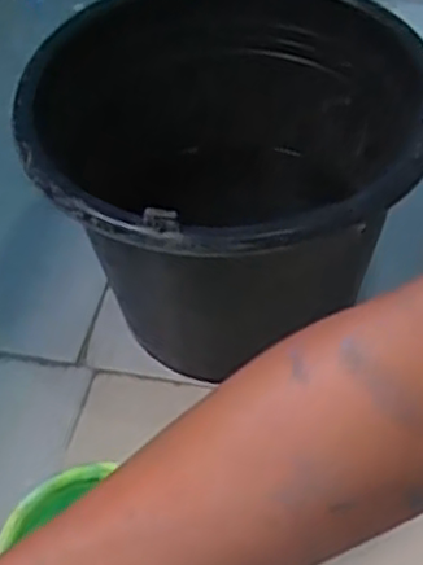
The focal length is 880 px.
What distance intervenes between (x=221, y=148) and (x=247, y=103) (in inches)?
2.24

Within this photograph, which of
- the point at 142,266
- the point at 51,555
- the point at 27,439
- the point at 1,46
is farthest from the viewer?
the point at 1,46

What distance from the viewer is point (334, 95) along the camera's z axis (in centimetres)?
82.7

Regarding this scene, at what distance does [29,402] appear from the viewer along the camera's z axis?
815mm

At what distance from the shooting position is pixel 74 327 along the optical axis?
2.830 ft

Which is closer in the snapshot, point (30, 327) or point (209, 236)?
point (209, 236)

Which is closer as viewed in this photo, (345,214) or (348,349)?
(348,349)

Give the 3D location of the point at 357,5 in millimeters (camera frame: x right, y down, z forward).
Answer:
(133, -252, 794)

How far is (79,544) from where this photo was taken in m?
0.359

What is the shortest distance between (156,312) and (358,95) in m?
0.279

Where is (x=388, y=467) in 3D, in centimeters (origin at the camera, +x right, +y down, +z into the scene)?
(6.2, 6.5, 31.0)

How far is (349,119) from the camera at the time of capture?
2.726ft

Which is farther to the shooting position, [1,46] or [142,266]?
[1,46]

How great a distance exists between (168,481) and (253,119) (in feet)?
1.954

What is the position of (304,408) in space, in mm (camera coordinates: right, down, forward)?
(33, 44, 309)

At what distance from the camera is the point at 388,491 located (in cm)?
32.2

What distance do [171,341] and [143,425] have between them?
0.089 metres

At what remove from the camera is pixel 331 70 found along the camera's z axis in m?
0.815

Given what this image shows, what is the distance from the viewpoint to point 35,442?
79.3 centimetres

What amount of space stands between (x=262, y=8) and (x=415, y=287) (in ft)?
1.833

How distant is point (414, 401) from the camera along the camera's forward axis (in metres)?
0.297

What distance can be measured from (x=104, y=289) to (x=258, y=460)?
1.866ft

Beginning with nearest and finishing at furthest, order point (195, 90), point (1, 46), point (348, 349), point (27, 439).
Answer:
point (348, 349)
point (27, 439)
point (195, 90)
point (1, 46)
